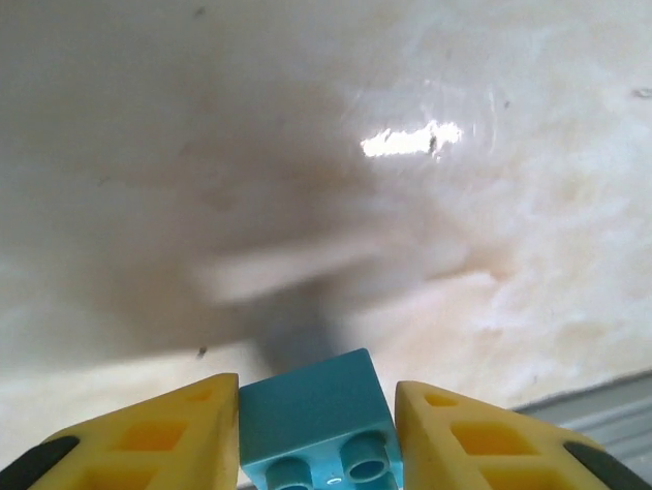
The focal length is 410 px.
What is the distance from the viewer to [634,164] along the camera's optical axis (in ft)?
0.34

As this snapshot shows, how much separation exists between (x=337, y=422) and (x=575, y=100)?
0.272 feet

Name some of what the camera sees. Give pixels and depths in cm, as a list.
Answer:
- small blue lego [316,411]: 8.1 cm

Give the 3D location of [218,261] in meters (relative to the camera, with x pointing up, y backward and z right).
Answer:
(-0.003, -0.087, -0.023)

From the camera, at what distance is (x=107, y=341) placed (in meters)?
0.09

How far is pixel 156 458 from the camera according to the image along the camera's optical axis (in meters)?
0.06

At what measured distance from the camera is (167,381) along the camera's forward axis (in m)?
0.10

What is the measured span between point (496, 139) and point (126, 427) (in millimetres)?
90

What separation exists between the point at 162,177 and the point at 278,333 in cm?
5.0

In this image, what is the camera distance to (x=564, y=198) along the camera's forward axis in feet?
0.34

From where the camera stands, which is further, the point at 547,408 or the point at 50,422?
the point at 547,408

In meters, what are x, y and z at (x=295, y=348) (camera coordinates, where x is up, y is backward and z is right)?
(-0.028, -0.110, -0.008)

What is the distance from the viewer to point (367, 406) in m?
0.08

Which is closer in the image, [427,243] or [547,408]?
[427,243]

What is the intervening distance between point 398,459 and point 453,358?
2.17 inches

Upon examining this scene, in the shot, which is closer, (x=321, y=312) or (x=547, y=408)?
(x=321, y=312)

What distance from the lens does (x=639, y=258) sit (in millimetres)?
127

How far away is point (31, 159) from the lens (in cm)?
6.6
